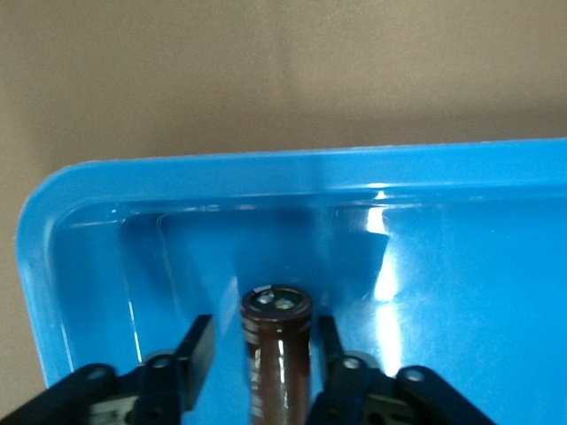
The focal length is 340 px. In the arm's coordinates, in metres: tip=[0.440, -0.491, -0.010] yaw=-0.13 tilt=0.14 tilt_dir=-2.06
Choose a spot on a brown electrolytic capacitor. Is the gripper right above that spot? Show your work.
Brown electrolytic capacitor: at (275, 345)
Spot straight below the gripper: (264, 346)
Offset right in the picture ≈ 0.008 m
Offset up in the picture ≈ 0.021 m
Picture right, in the arm's axes = (cos(yaw), sin(yaw)) = (cos(-0.13), sin(-0.13)) = (0.992, -0.130)
Picture up, in the arm's axes = (-sin(yaw), cos(yaw)) = (0.130, 0.992)
Move = offset right × picture right + offset up × picture up = 0.008 × (0.992, -0.130) + 0.021 × (0.130, 0.992) = (0.011, 0.020) m
New position = tip + move = (0.440, -0.491) + (0.011, 0.020) = (0.451, -0.471) m
Length of the move = √(0.011² + 0.020²) = 0.023 m
Lined up (within 0.02 m)? 0.023 ≥ 0.02, so no
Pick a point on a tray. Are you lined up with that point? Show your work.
Tray: at (81, 266)
Spot straight below the gripper: (264, 346)
Offset right in the picture ≈ -0.068 m
Offset up in the picture ≈ 0.050 m
Picture right, in the arm's axes = (cos(yaw), sin(yaw)) = (cos(-0.13), sin(-0.13)) = (0.992, -0.130)
Picture up, in the arm's axes = (-sin(yaw), cos(yaw)) = (0.130, 0.992)
Move = offset right × picture right + offset up × picture up = -0.068 × (0.992, -0.130) + 0.050 × (0.130, 0.992) = (-0.061, 0.058) m
New position = tip + move = (0.440, -0.491) + (-0.061, 0.058) = (0.379, -0.433) m
Length of the move = √((-0.061)² + 0.058²) = 0.084 m
Lined up (within 0.02 m)? 0.084 ≥ 0.02, so no
